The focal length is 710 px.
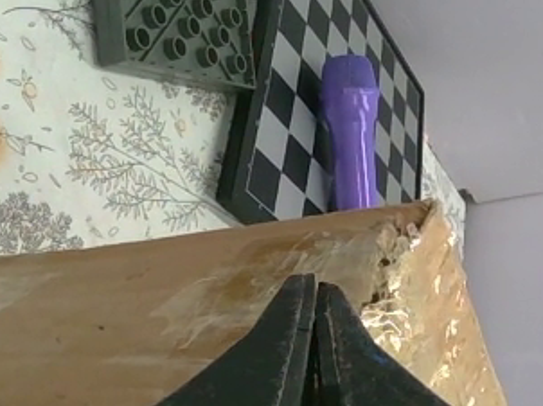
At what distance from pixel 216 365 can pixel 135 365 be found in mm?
70

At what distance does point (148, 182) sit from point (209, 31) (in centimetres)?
11.3

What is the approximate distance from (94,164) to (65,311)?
0.187 m

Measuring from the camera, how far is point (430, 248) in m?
0.189

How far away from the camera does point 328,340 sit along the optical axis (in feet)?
0.355

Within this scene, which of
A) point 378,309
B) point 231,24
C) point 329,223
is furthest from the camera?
point 231,24

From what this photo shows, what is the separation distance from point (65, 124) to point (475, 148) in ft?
2.173

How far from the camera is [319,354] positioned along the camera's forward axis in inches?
4.10

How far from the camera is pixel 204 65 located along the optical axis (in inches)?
17.89

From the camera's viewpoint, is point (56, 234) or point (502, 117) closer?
point (56, 234)

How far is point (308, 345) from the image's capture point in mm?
106

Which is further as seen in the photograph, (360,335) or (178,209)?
(178,209)

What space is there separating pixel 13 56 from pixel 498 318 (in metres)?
0.748

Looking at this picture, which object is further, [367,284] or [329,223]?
[329,223]

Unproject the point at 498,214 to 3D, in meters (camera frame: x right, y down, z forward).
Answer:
(0.330, 0.017, 1.002)

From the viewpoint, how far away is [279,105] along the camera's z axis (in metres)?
0.526

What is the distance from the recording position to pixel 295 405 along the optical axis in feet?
0.275

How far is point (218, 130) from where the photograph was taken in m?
0.492

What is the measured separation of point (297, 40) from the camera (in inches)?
22.20

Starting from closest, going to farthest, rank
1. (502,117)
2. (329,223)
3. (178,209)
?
(329,223)
(178,209)
(502,117)

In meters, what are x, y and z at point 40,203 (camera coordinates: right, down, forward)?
(-0.113, 0.001, 0.355)

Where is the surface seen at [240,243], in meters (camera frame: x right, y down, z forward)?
(-0.009, 0.012, 0.210)

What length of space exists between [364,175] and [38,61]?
0.276 meters
